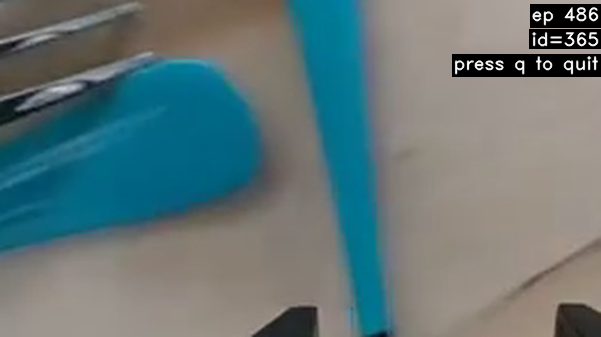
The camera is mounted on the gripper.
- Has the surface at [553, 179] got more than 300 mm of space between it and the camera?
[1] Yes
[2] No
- [2]
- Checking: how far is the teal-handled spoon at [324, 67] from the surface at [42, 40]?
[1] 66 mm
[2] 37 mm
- [2]
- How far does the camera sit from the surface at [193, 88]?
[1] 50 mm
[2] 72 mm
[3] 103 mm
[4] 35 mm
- [3]
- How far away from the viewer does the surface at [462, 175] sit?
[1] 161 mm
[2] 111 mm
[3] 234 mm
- [2]
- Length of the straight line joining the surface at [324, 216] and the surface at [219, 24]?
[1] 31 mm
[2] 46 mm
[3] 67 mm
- [1]
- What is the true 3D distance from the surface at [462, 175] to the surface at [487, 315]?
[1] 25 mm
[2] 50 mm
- [1]
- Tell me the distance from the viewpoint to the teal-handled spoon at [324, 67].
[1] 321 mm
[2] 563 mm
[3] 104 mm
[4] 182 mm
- [3]
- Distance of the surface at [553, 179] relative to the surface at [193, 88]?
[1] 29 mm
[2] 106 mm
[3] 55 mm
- [3]
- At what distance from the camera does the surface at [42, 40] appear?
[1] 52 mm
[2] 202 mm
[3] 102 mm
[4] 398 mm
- [3]
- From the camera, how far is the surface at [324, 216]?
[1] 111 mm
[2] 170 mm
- [1]
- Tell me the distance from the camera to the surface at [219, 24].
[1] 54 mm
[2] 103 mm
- [2]
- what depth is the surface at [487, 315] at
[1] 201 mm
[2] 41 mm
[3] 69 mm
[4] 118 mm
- [4]
